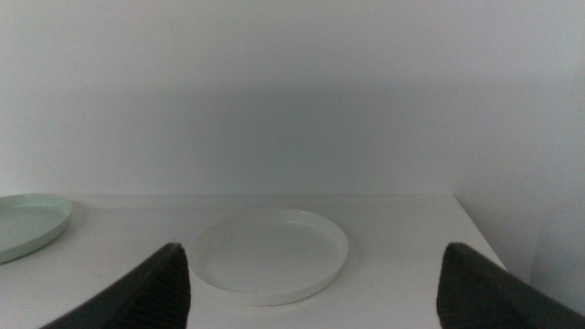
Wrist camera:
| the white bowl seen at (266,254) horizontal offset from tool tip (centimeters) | 3.7 left |
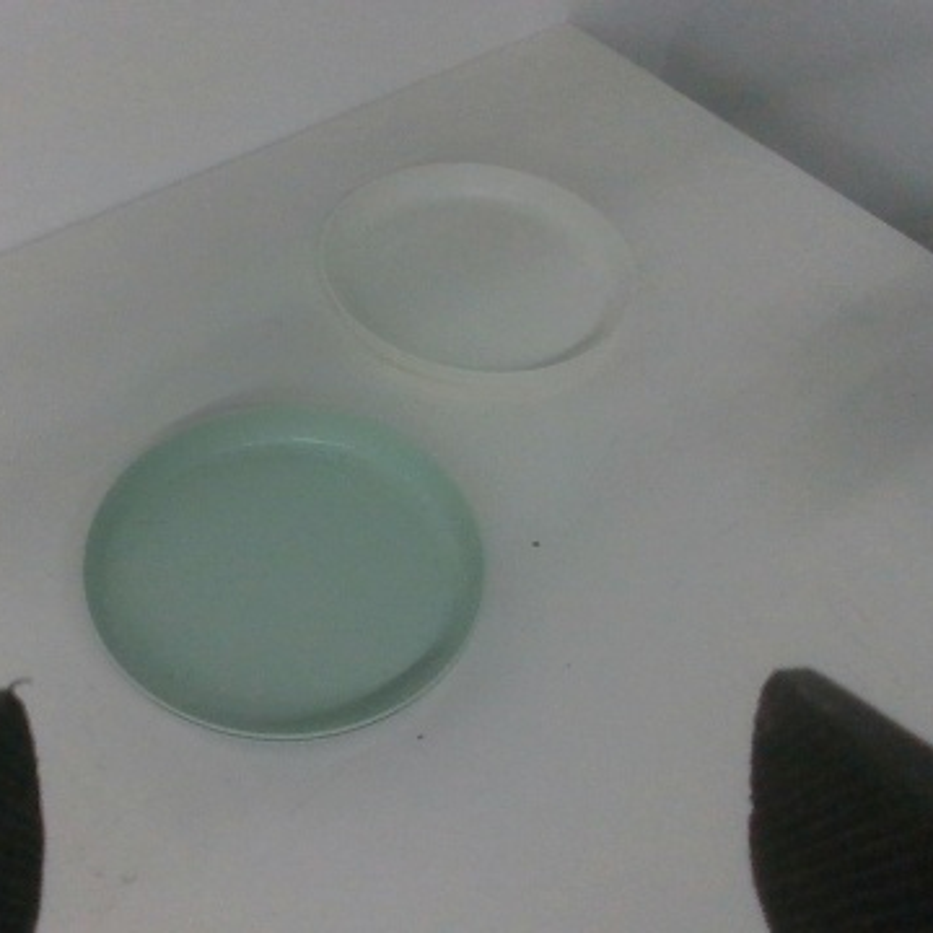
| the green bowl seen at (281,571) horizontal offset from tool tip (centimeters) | 3.9 left |
